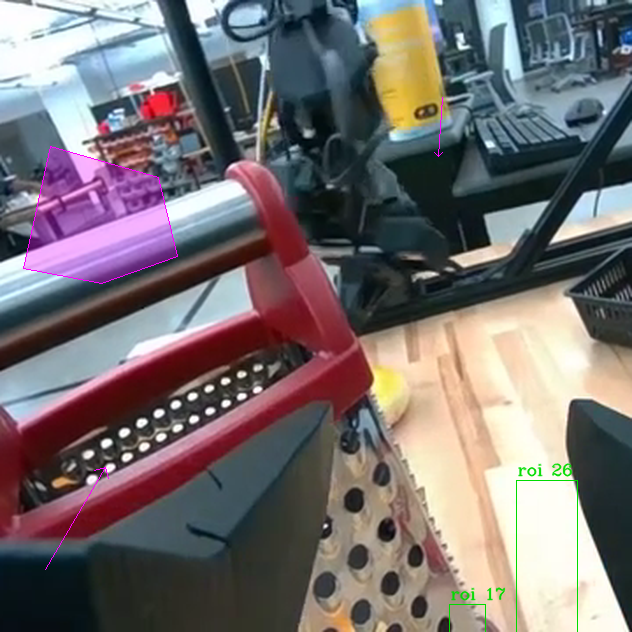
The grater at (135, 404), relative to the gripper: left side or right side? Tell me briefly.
Confirmed: left.
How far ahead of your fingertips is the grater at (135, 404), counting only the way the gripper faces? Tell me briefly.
0.084 metres forward.
